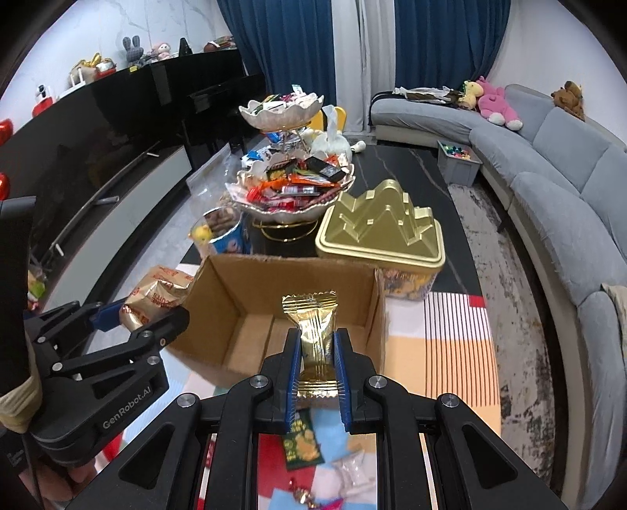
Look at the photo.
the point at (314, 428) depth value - 288 mm.
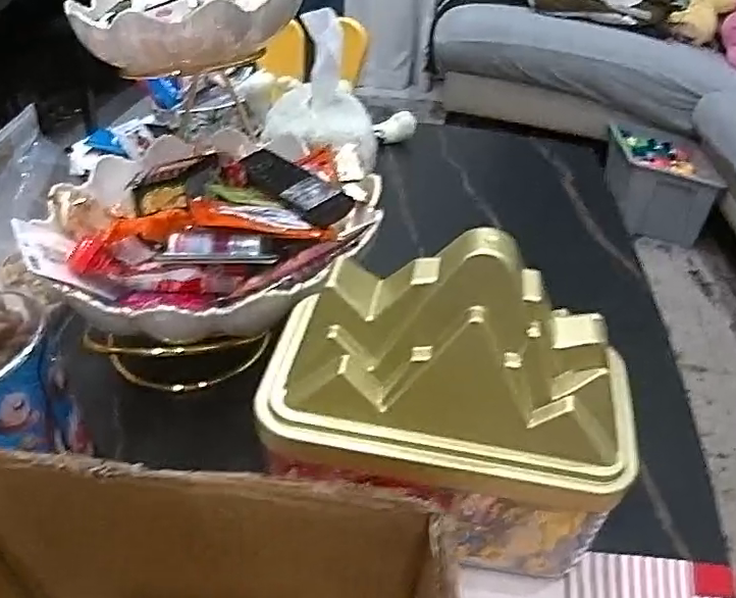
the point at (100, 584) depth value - 288 mm.
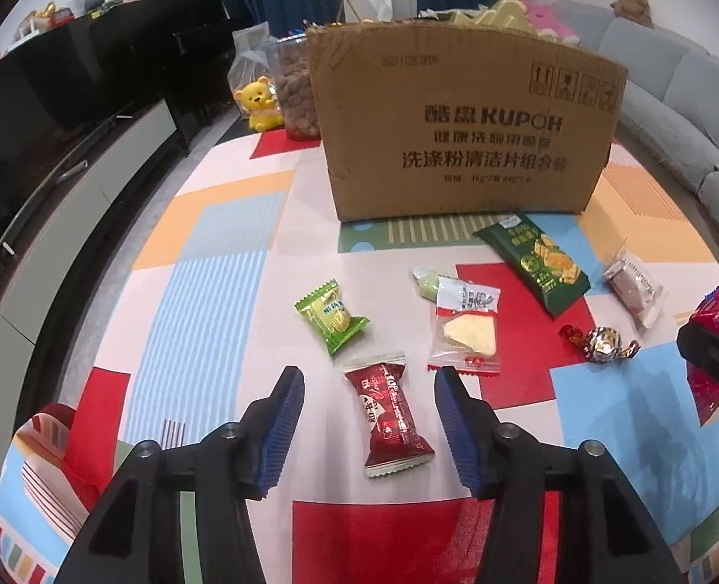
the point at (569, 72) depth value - 125 mm.
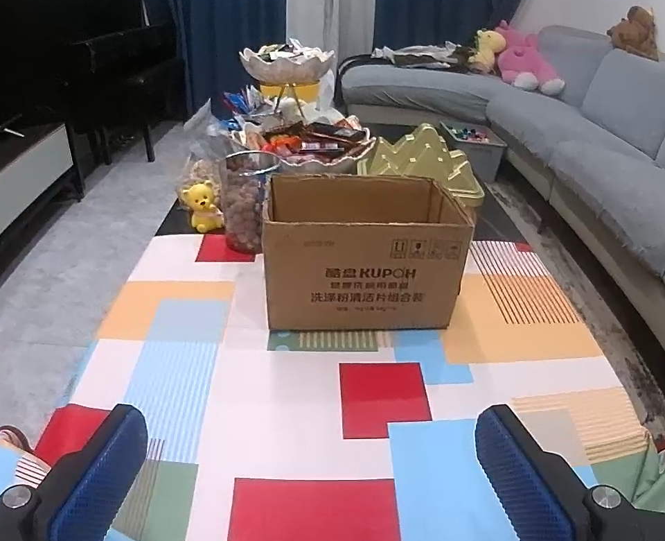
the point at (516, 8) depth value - 2402 mm.
